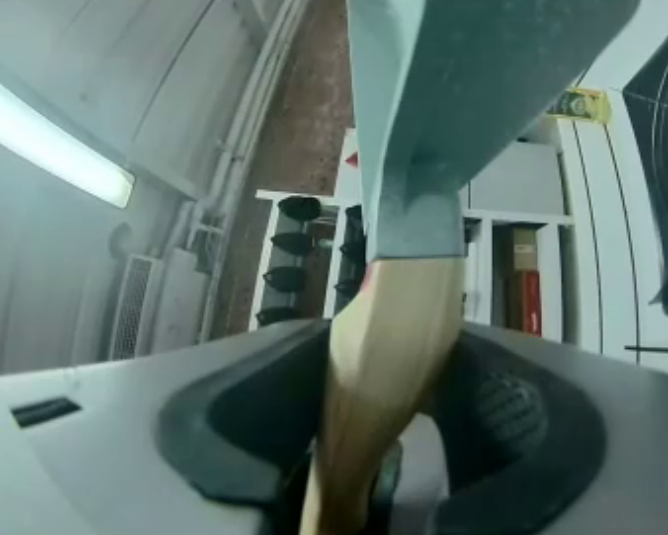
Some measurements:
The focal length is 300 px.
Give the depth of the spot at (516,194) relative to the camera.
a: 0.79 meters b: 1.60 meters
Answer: b: 1.60 meters
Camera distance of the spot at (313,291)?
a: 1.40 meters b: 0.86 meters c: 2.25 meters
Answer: c: 2.25 meters
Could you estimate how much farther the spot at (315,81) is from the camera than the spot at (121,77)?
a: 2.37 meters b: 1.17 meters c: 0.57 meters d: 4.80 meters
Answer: b: 1.17 meters
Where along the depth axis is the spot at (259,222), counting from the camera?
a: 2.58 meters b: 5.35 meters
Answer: a: 2.58 meters
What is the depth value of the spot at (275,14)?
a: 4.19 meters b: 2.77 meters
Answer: b: 2.77 meters
